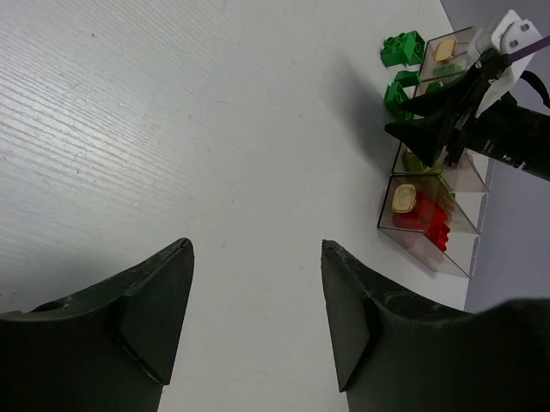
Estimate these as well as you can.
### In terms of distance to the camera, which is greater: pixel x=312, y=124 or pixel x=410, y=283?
pixel x=410, y=283

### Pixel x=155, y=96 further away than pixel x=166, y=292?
yes

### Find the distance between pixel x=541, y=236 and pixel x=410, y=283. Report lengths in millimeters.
406 mm

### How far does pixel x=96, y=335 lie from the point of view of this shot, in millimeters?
67 mm

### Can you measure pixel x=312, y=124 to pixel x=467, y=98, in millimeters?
152 mm

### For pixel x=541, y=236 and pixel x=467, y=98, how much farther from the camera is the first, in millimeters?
382 mm

